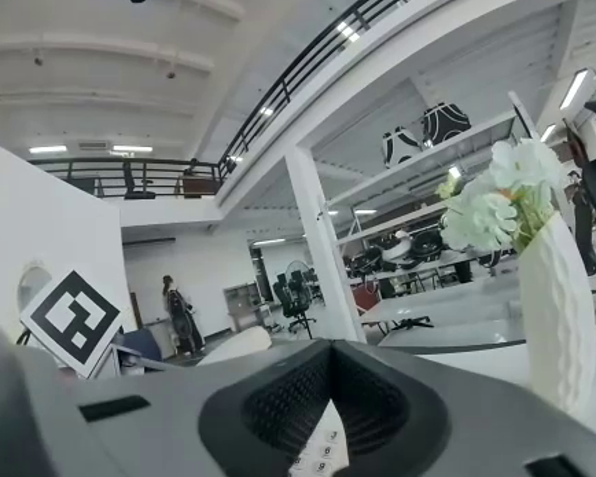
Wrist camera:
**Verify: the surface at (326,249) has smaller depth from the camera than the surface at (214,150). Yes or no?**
yes

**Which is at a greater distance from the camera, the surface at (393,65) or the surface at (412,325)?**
the surface at (412,325)

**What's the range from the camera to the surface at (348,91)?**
5.5 feet

